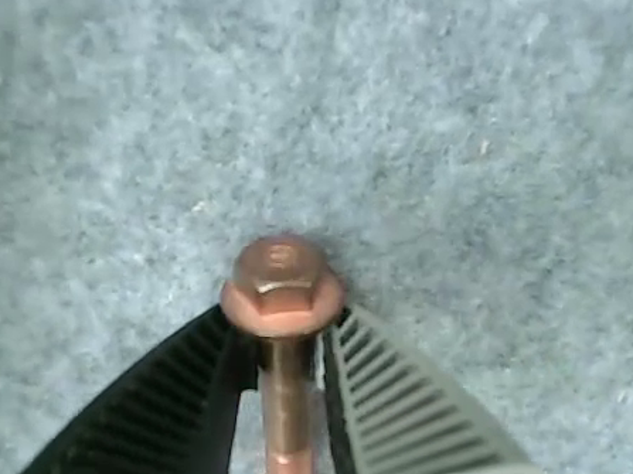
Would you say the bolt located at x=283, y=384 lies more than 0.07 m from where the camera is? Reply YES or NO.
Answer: YES
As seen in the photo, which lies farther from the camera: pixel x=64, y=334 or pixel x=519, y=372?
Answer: pixel x=519, y=372
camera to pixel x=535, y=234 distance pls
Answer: 0.12 m
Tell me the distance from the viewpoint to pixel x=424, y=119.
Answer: 0.11 m
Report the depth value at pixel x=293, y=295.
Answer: 0.11 m
